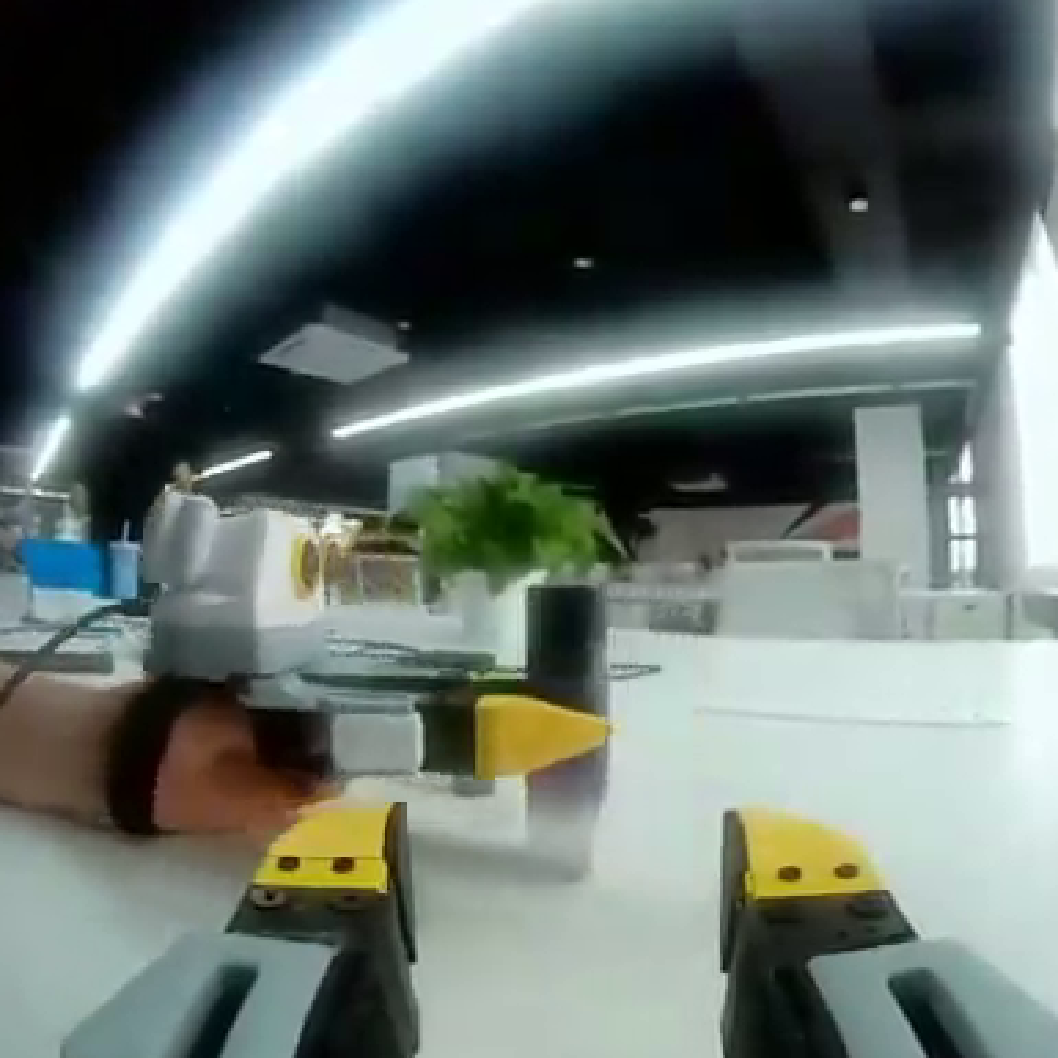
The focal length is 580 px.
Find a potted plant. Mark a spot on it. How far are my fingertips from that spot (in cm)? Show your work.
Where the fingertips would meet: at (636, 774), depth ≈ 12.8 cm
Potted plant: at (501, 529), depth ≈ 92.9 cm
Forward = object depth - fingertip depth = 92.9 - 12.8 = 80.1 cm
Right of the fingertips ≈ -14.9 cm
Down from the fingertips ≈ -6.7 cm
Distance = √(forward² + right² + down²) = √(80.1² + (-14.9)² + (-6.7)²) = 81.7 cm
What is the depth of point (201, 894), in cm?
15.1
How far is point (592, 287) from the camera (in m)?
3.266
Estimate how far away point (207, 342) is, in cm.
343.5
